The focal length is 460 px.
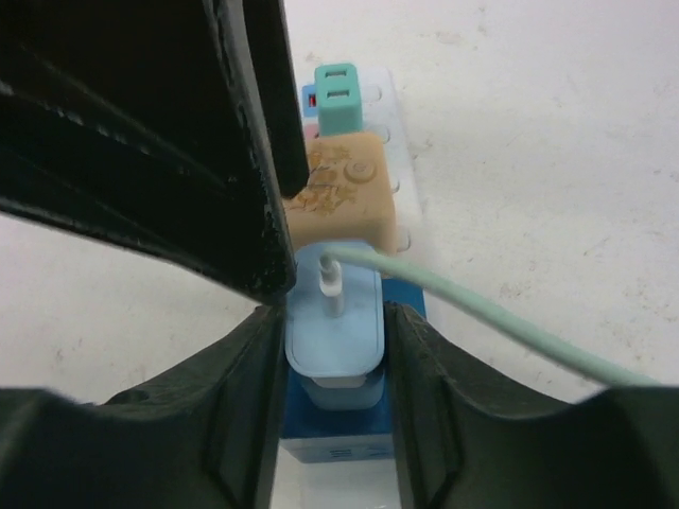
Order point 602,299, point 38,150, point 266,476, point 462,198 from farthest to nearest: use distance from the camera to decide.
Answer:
point 462,198 → point 602,299 → point 266,476 → point 38,150

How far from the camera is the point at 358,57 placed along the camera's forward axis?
0.397 m

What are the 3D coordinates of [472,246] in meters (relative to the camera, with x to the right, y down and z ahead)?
(0.084, -0.005, 0.290)

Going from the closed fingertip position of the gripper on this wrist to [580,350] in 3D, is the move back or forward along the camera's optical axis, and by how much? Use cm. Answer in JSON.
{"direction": "forward", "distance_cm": 9.2}

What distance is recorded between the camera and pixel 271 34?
14.2cm

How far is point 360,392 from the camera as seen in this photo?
136mm

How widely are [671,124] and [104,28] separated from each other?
15.22 inches

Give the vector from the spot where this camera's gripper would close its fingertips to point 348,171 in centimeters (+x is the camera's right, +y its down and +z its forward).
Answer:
(0.5, -5.6, 6.2)

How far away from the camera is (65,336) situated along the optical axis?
0.277 metres

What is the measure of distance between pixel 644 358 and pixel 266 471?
0.748 feet

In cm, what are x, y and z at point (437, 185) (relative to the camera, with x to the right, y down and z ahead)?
(6.8, -4.8, 31.7)

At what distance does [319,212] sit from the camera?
0.202 m

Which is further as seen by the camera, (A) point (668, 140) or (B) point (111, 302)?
(A) point (668, 140)

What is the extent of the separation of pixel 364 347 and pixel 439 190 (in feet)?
0.691

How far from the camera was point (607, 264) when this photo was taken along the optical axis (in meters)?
0.277

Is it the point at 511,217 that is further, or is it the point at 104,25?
the point at 511,217

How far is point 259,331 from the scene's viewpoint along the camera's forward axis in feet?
0.366

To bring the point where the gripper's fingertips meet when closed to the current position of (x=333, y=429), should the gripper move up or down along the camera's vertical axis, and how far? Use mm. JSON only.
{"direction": "down", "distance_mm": 41}

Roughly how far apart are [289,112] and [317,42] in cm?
29.0

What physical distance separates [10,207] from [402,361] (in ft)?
0.287

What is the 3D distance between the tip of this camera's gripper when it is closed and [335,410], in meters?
0.036

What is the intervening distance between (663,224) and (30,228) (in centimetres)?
42.5

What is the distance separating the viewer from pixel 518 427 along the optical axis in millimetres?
43

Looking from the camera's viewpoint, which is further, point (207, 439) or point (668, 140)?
point (668, 140)

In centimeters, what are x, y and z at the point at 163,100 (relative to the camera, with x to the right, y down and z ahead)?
(-3.3, -2.9, 8.5)

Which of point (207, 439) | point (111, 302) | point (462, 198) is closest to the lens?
point (207, 439)

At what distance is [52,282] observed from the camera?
0.298 m
